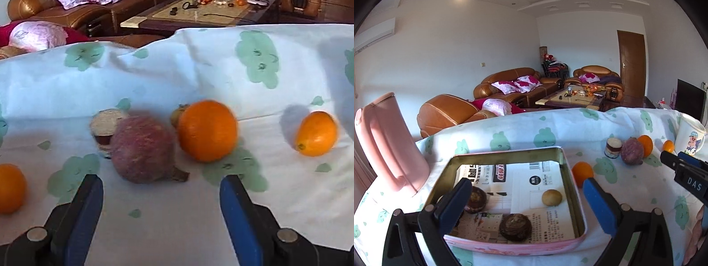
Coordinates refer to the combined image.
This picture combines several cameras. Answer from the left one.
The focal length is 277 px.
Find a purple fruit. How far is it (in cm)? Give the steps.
Location: (143, 154)
Endpoints: (147, 113), (150, 183)
Span in pixels = sqrt((150 - 147)^2 + (183 - 113)^2) = 70 px
Physical span ≈ 4.8 cm
Distance = focal length * physical span / span in pixels = 277 * 4.8 / 70 = 19.0 cm
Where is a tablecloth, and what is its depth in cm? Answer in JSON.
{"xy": [179, 250], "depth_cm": 15.5}
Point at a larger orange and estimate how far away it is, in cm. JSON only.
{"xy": [207, 130], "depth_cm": 19.7}
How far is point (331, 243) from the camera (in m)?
0.136
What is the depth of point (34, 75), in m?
0.261
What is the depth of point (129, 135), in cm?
18.1
